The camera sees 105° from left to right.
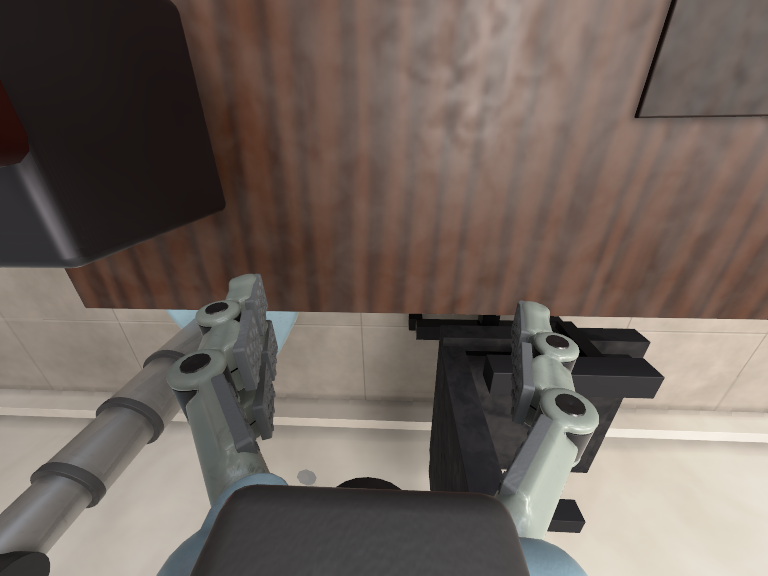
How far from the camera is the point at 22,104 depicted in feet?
0.440

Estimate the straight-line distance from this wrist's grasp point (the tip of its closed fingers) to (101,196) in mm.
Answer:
180

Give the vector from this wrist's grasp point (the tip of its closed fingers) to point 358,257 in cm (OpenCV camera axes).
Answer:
(-3.8, -5.5, 25.8)

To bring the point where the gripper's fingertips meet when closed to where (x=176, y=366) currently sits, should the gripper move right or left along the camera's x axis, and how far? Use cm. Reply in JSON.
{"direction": "left", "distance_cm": 6.1}

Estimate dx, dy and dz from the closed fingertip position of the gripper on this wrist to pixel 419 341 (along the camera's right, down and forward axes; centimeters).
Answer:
(16.7, 24.3, 127.0)

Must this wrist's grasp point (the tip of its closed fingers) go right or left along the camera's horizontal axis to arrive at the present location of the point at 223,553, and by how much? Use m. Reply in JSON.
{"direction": "left", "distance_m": 0.018}

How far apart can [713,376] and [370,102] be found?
204.2 centimetres

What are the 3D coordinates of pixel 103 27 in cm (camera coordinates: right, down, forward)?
(-16.2, -15.0, 17.0)

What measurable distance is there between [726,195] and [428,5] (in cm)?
39.8

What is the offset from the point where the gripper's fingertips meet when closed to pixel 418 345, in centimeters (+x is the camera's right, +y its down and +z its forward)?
(16.4, 26.4, 128.1)

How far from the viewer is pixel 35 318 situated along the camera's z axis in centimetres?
146.7

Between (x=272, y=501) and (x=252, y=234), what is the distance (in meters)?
0.411

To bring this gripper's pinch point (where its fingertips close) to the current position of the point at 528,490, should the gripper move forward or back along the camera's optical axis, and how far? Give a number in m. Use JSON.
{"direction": "back", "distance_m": 0.079}

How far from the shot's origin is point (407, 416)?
1507mm

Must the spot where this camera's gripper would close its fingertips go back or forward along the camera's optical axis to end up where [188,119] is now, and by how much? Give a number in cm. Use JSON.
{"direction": "forward", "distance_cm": 9.4}

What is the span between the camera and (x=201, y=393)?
0.251ft

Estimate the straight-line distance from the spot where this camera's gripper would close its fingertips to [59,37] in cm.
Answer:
21.6

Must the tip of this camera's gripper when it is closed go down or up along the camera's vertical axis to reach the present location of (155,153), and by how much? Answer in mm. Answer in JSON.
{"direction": "up", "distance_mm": 108}

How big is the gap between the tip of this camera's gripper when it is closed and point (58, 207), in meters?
0.176

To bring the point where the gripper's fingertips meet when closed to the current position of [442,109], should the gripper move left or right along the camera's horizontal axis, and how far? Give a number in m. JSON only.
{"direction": "right", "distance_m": 0.061}
